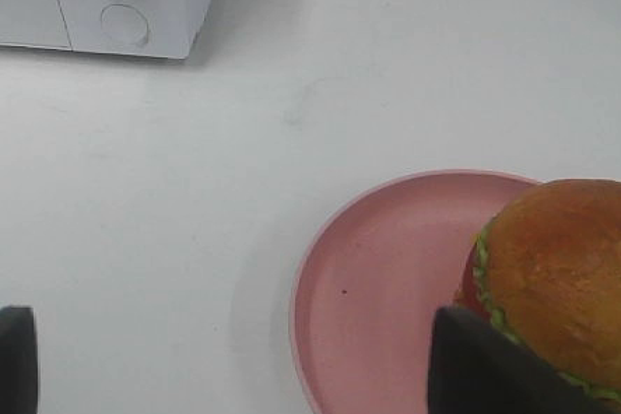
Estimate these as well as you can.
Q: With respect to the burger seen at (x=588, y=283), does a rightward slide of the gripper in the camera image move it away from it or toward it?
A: toward it
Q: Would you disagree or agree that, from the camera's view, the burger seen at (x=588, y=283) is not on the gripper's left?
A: agree
